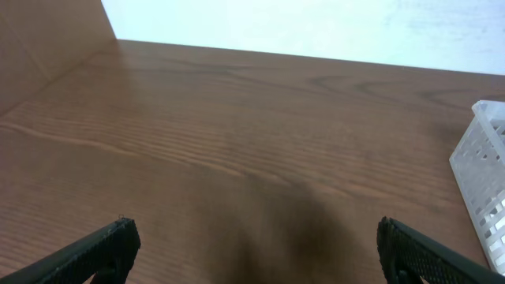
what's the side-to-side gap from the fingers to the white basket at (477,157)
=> 25.3 cm to the right.
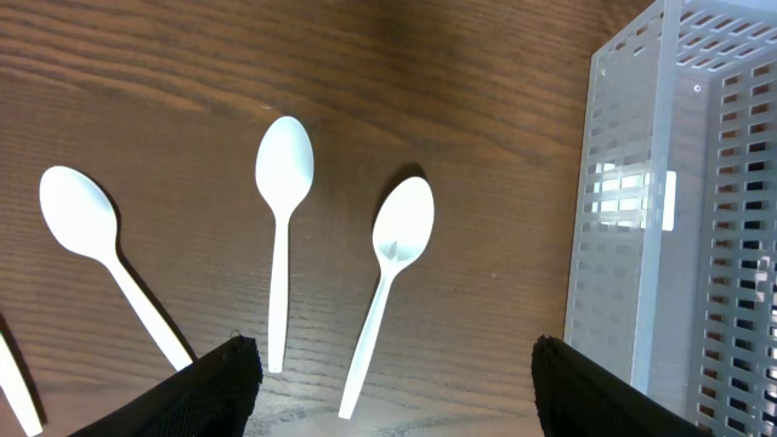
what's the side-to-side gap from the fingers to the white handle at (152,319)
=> 15.2 cm to the left.
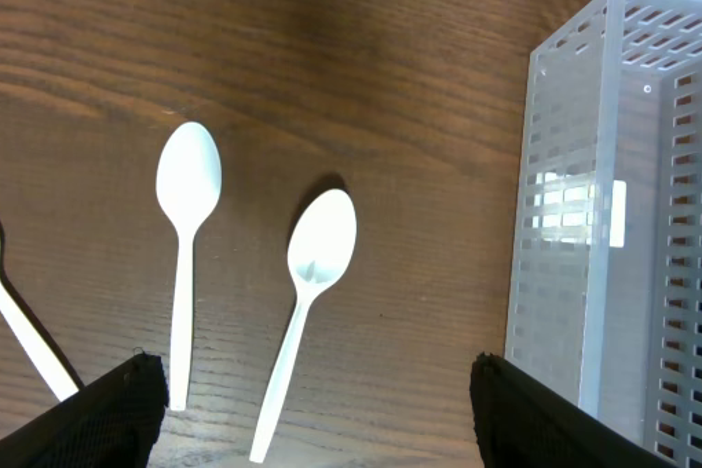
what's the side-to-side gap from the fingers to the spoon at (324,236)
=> 0.7 cm to the right.
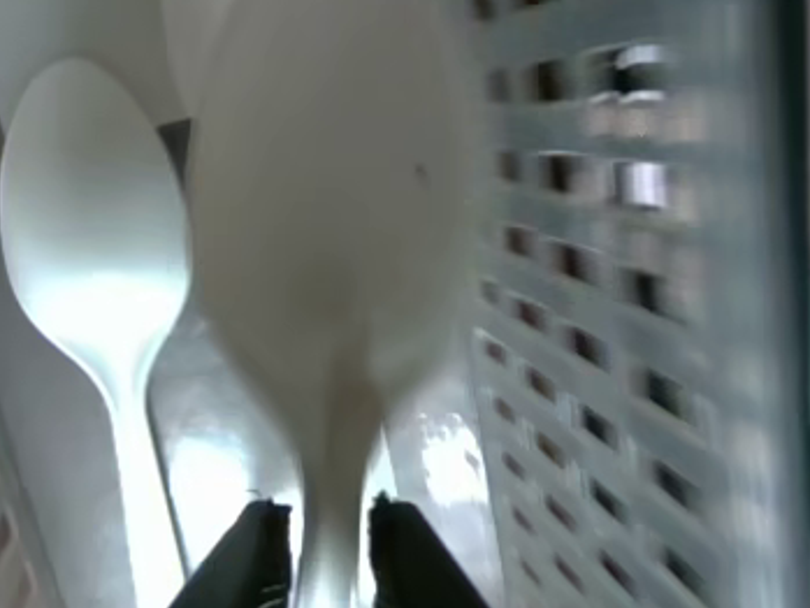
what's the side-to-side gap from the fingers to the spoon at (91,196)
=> 4.7 cm to the left.
